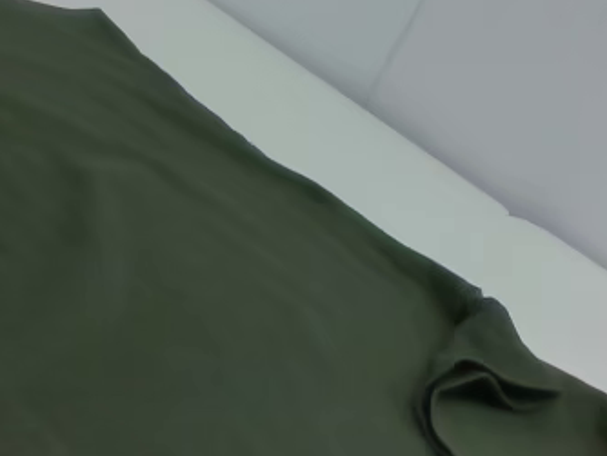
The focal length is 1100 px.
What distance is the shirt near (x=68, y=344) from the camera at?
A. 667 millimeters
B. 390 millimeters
B
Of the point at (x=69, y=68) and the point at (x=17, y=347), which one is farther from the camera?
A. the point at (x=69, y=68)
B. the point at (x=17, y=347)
A
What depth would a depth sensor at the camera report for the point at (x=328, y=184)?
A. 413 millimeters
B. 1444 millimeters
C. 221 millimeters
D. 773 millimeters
D
